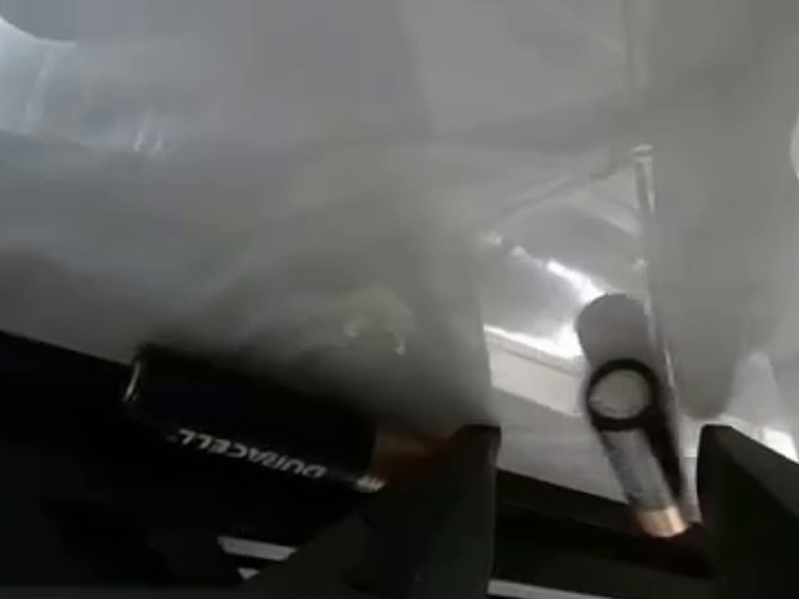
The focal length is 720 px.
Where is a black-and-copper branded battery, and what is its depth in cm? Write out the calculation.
Pixel: (218, 411)
Opposite edges: (261, 469), (286, 391)
Size in pixels = sqrt((286 - 261)^2 + (469 - 391)^2) = 82 px
Real size: about 1.1 cm
Depth = focal length * real size / size in pixels = 720 * 1.1 / 82 = 9.7 cm
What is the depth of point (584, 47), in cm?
5.7
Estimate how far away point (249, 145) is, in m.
0.063
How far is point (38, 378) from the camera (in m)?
0.085
